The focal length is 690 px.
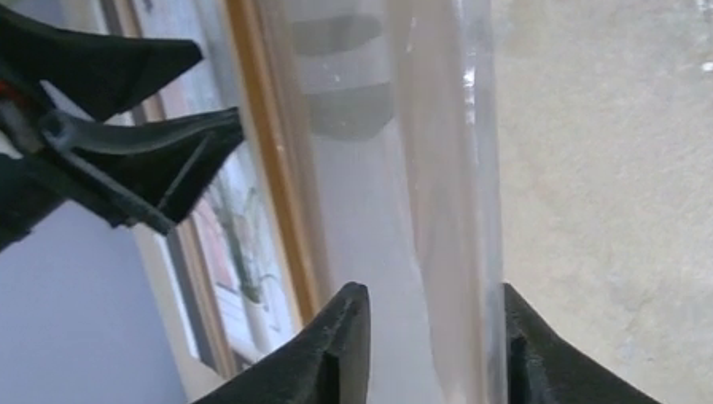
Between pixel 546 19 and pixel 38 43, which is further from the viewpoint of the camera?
pixel 38 43

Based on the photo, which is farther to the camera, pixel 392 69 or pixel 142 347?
pixel 142 347

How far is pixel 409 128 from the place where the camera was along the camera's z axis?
0.294 meters

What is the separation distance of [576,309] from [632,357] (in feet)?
0.085

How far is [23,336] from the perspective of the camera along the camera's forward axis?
785 mm

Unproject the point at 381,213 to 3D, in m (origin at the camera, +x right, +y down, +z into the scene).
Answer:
(0.013, 0.006, 0.333)

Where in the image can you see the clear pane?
[416,72]

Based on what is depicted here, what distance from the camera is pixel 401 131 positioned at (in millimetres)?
300

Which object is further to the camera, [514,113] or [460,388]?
[460,388]

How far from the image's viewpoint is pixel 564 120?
22.1 centimetres

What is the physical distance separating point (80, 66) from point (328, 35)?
0.513 ft

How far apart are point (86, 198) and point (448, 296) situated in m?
0.191

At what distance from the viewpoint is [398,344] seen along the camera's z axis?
0.355 metres

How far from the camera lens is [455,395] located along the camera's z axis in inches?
12.61

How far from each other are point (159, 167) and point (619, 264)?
0.240 meters

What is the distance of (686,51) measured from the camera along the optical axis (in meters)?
0.178

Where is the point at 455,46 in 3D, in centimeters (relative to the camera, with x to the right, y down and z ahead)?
(3.7, -5.7, 25.4)

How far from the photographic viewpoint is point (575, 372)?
0.090 metres
